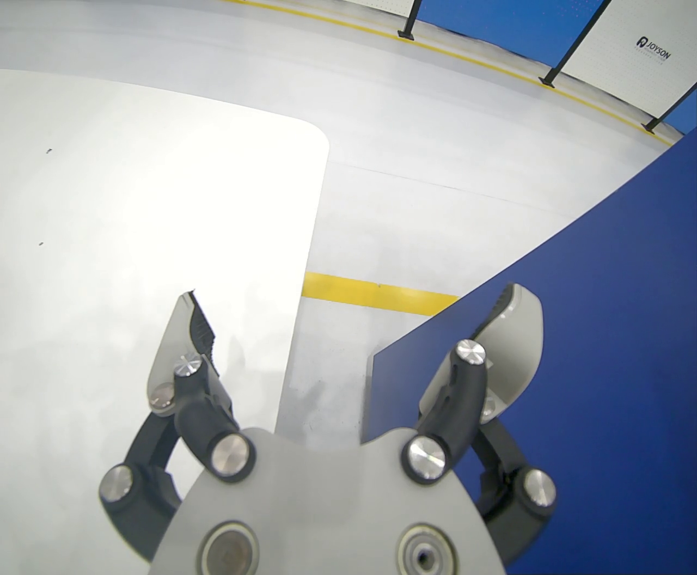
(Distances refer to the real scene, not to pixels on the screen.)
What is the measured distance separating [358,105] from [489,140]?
2.800 feet

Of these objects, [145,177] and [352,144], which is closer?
[145,177]

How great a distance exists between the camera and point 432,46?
2.124 metres

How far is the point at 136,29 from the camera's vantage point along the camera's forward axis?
152.0 cm

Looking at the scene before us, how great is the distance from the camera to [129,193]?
252 mm

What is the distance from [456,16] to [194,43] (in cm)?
201.2

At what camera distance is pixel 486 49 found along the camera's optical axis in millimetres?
2162

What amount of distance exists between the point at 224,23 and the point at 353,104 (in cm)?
116.7

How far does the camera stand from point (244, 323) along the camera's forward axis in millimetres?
216

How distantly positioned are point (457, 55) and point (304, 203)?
2838mm

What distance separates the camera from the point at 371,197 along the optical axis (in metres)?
1.158

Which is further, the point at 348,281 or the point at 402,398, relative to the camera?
the point at 348,281

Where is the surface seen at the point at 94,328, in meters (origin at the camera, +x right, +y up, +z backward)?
(-0.186, -0.040, -0.192)

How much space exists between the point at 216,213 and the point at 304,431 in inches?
24.39

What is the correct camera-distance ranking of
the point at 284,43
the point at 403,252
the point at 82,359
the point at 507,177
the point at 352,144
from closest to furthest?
1. the point at 82,359
2. the point at 403,252
3. the point at 352,144
4. the point at 507,177
5. the point at 284,43

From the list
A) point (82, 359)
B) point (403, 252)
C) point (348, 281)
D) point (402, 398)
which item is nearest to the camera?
point (82, 359)

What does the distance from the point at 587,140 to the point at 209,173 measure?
2.814m

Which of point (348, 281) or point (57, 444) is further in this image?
point (348, 281)

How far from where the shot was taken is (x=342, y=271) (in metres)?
0.943

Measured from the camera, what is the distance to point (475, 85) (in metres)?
1.906

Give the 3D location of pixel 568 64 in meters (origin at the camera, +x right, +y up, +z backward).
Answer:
(2.085, 1.912, -2.089)

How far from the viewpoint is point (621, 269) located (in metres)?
0.169

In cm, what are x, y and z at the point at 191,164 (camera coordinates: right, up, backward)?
(-16.2, 12.4, -28.3)
